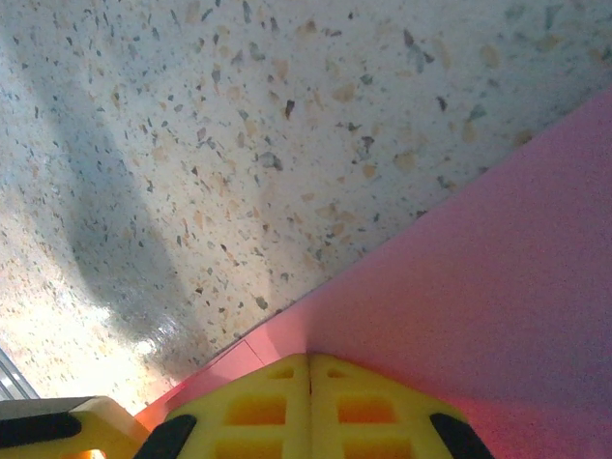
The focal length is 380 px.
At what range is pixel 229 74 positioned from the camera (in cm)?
8.0

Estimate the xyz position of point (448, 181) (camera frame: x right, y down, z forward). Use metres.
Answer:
(0.024, -0.008, 0.063)

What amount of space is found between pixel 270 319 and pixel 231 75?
2.29 inches

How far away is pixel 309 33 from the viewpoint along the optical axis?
68mm

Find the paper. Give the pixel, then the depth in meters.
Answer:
(499, 268), 0.063 meters

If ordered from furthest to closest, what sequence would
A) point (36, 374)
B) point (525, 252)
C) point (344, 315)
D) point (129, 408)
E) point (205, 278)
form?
1. point (36, 374)
2. point (129, 408)
3. point (205, 278)
4. point (344, 315)
5. point (525, 252)

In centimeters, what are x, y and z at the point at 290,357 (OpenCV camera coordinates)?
(-0.4, 3.0, 8.8)

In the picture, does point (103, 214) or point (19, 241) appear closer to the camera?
point (103, 214)

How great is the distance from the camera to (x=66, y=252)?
14.8 cm

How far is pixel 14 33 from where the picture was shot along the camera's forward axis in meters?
0.120

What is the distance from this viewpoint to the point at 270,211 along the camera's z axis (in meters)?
0.086

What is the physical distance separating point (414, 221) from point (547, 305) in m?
0.025

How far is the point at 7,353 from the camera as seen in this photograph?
0.768 feet

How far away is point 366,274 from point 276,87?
42 mm

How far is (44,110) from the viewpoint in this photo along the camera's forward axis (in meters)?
0.125

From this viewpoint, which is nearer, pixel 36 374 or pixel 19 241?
pixel 19 241

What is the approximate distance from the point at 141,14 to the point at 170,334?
93 mm

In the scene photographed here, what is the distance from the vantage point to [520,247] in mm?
60
